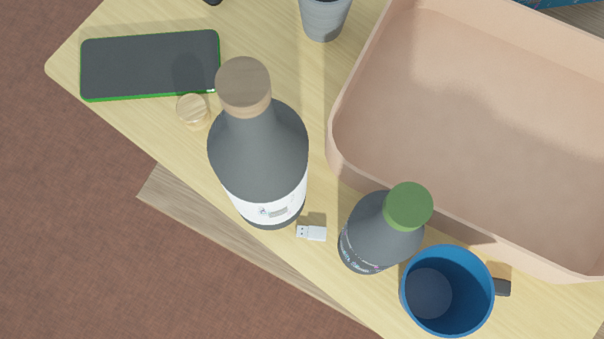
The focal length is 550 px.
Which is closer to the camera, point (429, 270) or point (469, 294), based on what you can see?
point (469, 294)

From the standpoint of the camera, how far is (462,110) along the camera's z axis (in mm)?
610

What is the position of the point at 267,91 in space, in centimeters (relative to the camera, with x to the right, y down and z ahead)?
(-1.8, -4.2, 29.5)

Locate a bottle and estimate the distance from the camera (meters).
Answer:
[385,228], 0.381 meters

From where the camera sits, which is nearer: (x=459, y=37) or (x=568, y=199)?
(x=568, y=199)

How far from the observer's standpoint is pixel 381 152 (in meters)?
0.60

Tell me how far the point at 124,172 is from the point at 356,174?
3.355 ft

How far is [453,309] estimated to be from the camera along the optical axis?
545 mm

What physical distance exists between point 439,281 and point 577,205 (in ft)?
0.55

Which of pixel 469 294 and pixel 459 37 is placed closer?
pixel 469 294

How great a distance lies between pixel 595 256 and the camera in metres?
0.57

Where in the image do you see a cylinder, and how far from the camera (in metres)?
(194, 112), 0.577 metres

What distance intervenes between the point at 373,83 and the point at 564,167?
0.727ft

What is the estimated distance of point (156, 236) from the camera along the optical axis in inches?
54.21

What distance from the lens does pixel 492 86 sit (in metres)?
0.62

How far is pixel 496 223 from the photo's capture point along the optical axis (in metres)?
0.58

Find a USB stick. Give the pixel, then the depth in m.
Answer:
(312, 232), 0.569 m

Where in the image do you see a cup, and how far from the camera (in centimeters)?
(324,14), 55.9 centimeters

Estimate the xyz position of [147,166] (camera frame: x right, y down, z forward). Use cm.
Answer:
(-40.0, -0.9, 142.3)

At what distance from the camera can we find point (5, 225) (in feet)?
4.53

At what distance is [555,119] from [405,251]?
296 millimetres
